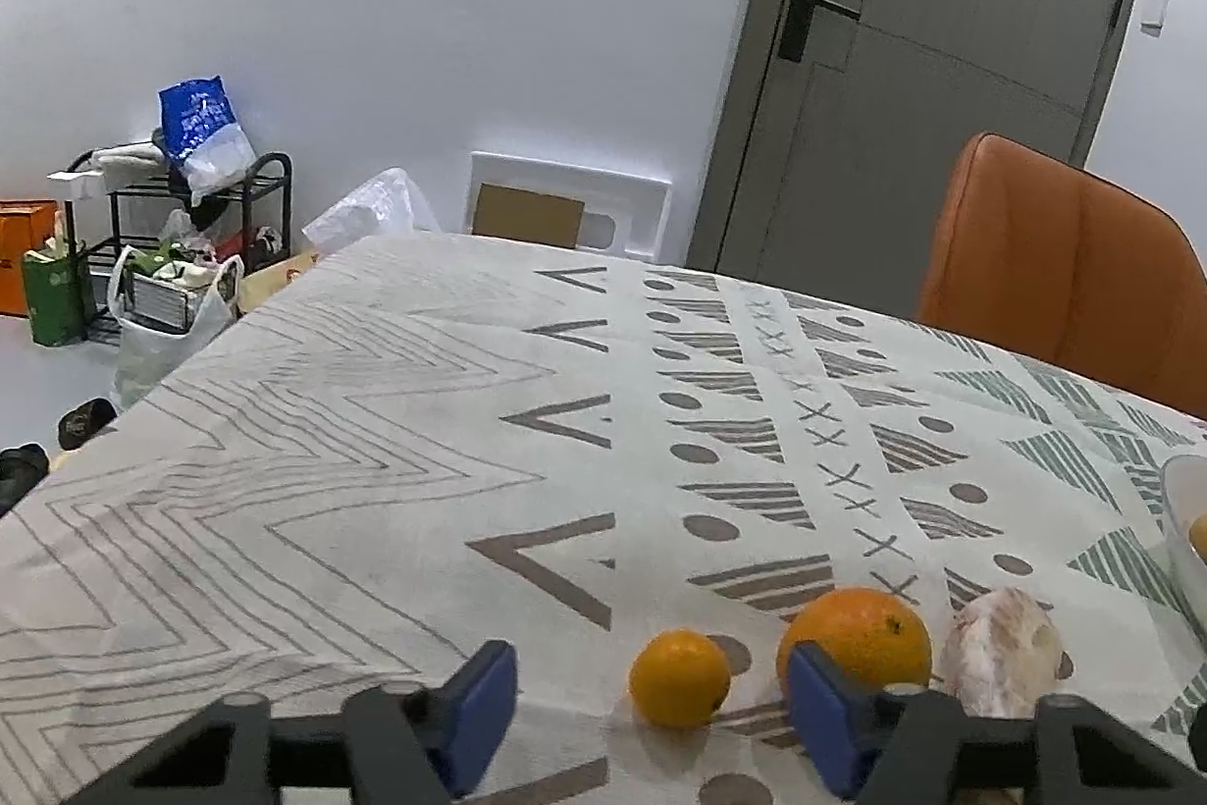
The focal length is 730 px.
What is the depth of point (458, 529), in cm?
21.3
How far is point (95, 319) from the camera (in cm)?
152.7
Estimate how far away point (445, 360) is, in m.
0.304
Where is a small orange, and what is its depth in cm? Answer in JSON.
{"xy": [682, 675], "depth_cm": 16.9}
